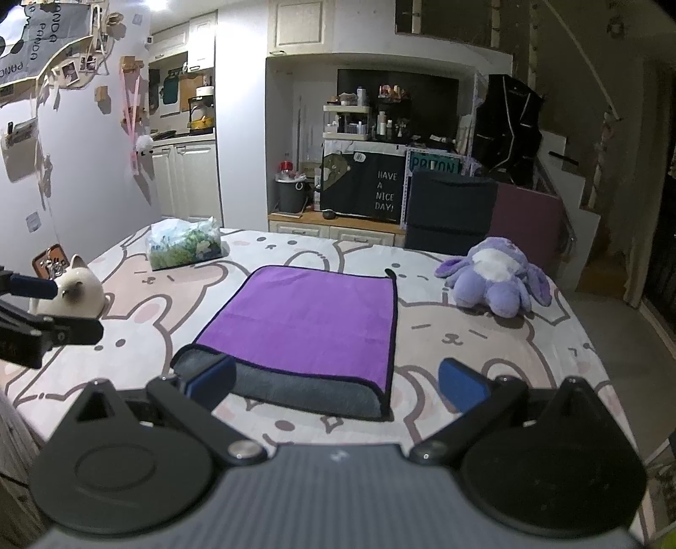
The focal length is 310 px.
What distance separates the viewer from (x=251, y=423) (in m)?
0.343

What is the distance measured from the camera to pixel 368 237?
2.321 m

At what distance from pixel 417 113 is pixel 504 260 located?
6.779ft

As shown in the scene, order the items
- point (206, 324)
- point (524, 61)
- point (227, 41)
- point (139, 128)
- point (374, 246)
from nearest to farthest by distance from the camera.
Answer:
point (206, 324), point (374, 246), point (139, 128), point (524, 61), point (227, 41)

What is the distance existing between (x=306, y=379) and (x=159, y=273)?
0.466m

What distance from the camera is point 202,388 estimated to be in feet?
0.340

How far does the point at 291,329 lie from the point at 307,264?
22.5 centimetres

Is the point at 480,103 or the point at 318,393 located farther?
the point at 480,103

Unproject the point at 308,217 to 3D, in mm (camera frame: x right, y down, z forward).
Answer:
(-235, -539, 2408)

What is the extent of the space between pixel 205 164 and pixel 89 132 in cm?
160.0

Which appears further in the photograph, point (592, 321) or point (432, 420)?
point (592, 321)

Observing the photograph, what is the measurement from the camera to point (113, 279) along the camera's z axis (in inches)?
23.73

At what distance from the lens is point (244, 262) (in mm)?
686

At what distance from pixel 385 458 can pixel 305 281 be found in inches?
22.50

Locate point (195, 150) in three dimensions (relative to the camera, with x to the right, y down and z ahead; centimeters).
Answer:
(-119.7, -113.8, 225.5)

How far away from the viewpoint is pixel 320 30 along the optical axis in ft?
5.176

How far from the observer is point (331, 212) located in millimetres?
2368

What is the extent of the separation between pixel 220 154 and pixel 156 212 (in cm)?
116.7

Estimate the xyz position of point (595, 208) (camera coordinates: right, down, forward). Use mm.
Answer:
(1989, -602, 1780)

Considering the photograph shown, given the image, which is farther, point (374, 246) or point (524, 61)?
point (524, 61)

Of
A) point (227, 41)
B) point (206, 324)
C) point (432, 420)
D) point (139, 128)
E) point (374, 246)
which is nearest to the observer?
point (432, 420)

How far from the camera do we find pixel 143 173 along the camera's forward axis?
1136 mm

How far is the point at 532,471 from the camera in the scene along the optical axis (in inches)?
1.70
